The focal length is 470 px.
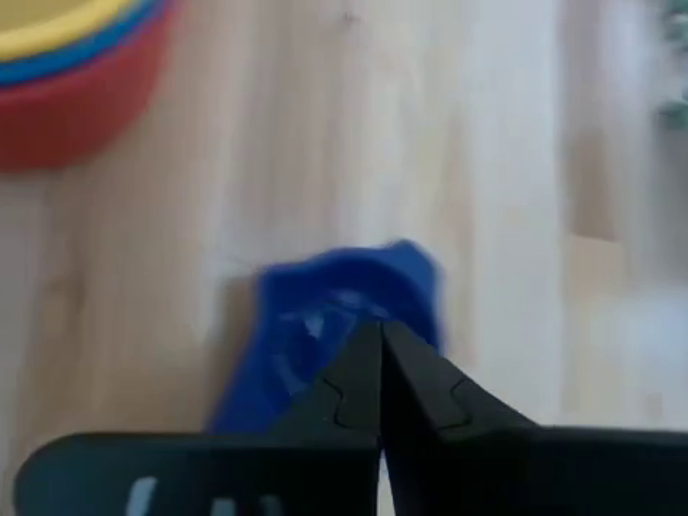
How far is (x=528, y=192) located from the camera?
0.603 feet

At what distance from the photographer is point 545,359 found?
176 mm

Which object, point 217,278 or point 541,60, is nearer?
point 217,278

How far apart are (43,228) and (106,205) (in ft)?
0.053

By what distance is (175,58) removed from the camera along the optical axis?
135 millimetres

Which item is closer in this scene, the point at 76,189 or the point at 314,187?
the point at 76,189

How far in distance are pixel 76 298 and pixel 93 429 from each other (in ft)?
0.109

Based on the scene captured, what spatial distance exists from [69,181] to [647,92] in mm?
246

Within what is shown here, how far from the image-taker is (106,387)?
11.6 centimetres

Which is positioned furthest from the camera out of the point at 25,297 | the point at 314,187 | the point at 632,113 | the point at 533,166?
the point at 632,113

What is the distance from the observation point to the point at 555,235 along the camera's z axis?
186 mm

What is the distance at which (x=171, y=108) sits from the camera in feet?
0.434

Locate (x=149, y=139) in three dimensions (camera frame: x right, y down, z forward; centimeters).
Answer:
(-5.5, -3.3, 12.9)

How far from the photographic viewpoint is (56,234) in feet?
0.382

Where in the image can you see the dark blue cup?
[346, 323]

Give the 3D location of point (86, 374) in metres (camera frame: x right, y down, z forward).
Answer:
(-0.065, 0.030, 0.115)

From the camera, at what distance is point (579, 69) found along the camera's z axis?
20.6cm

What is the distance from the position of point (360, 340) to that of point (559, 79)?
0.168 metres
